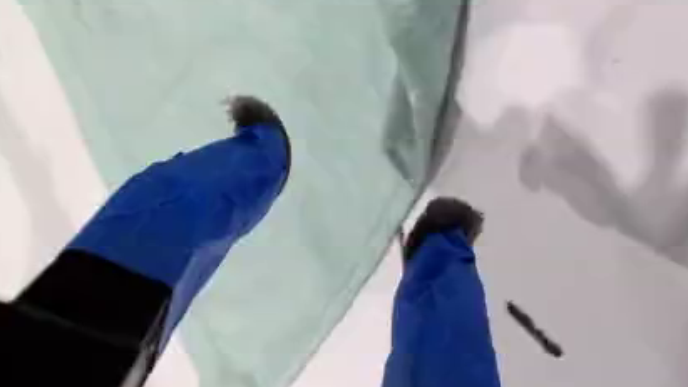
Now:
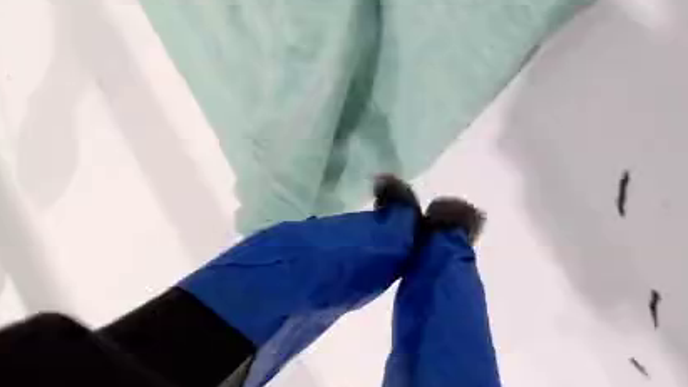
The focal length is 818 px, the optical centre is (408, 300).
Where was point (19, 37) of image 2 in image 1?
[25, 229]
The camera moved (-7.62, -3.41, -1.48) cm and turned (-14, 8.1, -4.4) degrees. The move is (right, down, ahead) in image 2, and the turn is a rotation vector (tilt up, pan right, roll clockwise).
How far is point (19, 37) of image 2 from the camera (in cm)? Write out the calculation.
In image 1: (25, 229)
Lens distortion: small
With the camera's turn undone = (25, 229) rotated by (14, -8.1, 4.4) degrees = (-141, -36)
Shift in x = -141 - 19 = -160 px
Pixels from centre = -141 - 408 = -549 px
Depth = (focal length * move right - pixels from centre * move ahead) / shift = (818 * (-7.62) - (-549) * (-1.48)) / (-160) = (-6233.16 - 812.52) / (-160) = -7045.68 / (-160) = 44.0 cm
